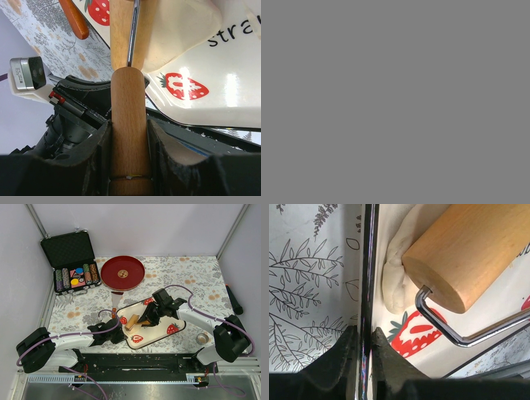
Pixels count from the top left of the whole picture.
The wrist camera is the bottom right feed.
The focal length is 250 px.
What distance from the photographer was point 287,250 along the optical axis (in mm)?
98

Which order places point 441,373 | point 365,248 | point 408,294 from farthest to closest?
point 441,373 → point 408,294 → point 365,248

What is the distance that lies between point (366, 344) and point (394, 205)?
0.065m

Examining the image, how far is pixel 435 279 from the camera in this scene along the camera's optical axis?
0.122 m

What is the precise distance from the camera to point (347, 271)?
12.5 cm

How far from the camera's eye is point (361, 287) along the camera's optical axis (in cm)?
12.5

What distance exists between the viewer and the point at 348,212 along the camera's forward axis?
10.7 centimetres

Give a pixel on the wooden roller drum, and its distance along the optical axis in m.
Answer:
[498, 218], 0.120 m

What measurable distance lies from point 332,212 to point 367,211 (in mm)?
15

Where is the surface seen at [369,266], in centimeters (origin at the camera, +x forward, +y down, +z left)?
(11.7, -1.7, 1.5)

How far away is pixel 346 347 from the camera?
100 millimetres

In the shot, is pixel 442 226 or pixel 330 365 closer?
pixel 330 365

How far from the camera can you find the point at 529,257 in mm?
250

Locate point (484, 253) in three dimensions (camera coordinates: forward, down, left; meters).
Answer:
(0.119, -0.022, -0.037)

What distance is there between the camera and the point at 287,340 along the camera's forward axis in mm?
122

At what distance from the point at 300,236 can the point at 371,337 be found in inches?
2.11

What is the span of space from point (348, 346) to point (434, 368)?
6.13 inches

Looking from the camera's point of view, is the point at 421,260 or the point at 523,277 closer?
the point at 421,260
